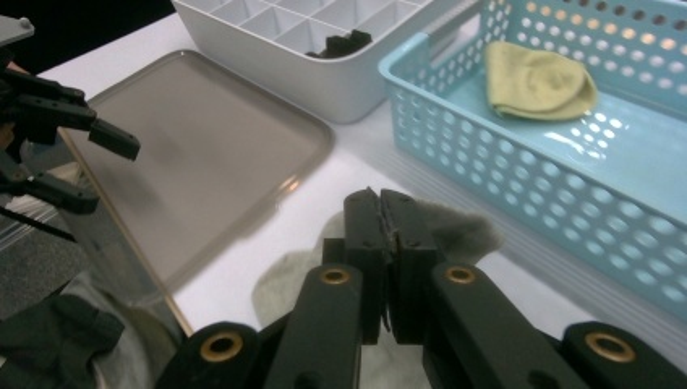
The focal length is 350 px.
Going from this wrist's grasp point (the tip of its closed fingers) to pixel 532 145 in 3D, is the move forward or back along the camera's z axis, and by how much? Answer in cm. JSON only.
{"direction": "forward", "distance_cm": 10.0}

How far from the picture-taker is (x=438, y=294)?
0.220 ft

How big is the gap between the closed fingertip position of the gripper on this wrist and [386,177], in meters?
0.21

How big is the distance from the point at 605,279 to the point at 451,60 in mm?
222

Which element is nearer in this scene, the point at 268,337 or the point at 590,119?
the point at 268,337

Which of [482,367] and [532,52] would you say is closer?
[482,367]

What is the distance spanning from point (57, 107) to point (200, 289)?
7.50 inches

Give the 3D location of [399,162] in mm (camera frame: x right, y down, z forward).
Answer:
(53, -30, 322)

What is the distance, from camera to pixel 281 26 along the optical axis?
0.44 m

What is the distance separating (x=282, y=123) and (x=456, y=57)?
0.18m

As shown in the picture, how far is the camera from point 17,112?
271 mm

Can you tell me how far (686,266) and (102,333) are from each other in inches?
19.55

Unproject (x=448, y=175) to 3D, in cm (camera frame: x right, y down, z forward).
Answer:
(9.1, -1.7, 30.1)

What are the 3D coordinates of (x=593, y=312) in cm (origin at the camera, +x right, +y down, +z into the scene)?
(16.4, 7.5, 22.7)

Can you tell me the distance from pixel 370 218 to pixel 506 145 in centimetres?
17.2

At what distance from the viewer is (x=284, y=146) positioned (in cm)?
35.3

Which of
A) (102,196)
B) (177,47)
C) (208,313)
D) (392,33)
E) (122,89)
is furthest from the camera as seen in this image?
(177,47)

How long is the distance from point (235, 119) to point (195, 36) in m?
0.15

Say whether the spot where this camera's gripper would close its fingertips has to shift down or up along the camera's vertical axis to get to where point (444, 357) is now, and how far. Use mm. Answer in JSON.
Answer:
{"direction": "down", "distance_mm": 23}

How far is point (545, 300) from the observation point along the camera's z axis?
23.5cm

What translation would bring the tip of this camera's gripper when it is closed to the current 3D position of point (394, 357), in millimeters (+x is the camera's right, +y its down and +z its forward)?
(24, 94, 109)

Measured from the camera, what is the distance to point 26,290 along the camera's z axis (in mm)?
1086

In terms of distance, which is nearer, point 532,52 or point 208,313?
point 208,313

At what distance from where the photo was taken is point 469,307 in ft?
0.20

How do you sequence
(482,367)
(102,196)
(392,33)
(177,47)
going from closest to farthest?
(482,367) → (392,33) → (102,196) → (177,47)

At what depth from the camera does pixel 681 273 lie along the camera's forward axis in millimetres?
195

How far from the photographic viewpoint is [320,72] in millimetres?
308
